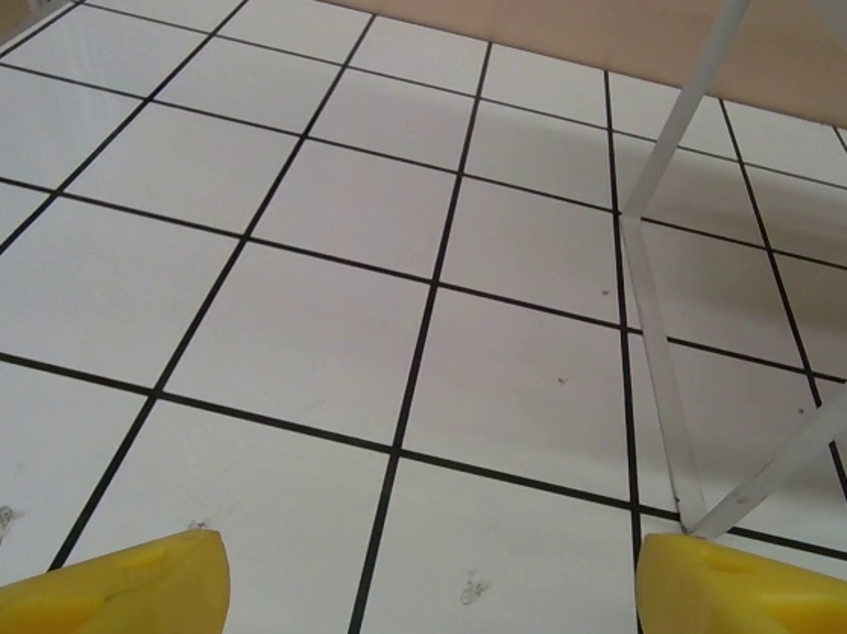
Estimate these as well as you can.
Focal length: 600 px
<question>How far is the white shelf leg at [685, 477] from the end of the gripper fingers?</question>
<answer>7.7 in</answer>
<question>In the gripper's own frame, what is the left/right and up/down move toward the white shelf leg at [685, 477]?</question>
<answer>right 4.3 in, down 3.6 in</answer>
